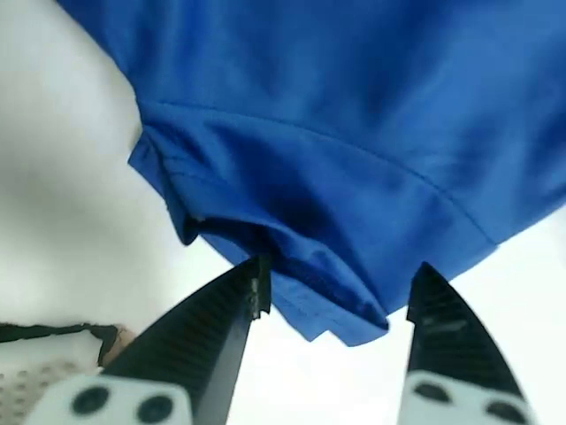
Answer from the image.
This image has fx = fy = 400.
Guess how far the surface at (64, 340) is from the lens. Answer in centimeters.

17.4 cm.

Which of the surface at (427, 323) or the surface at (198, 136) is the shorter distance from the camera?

The surface at (427, 323).

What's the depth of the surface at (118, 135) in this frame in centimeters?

14.4 cm.

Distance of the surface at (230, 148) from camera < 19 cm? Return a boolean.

True

